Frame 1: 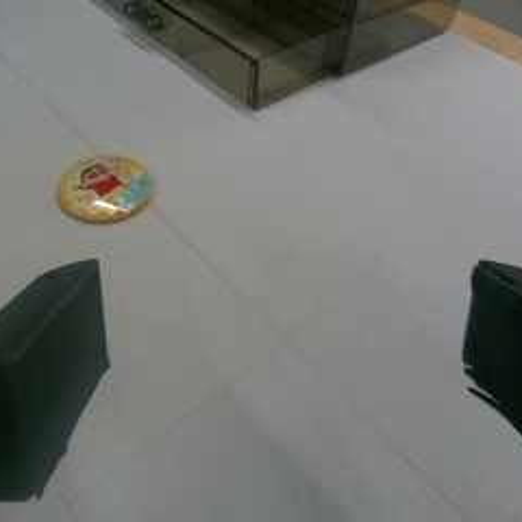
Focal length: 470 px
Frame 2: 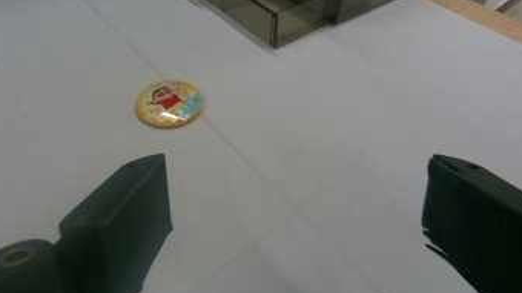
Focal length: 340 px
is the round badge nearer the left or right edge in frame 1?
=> left
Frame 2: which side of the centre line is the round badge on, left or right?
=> left
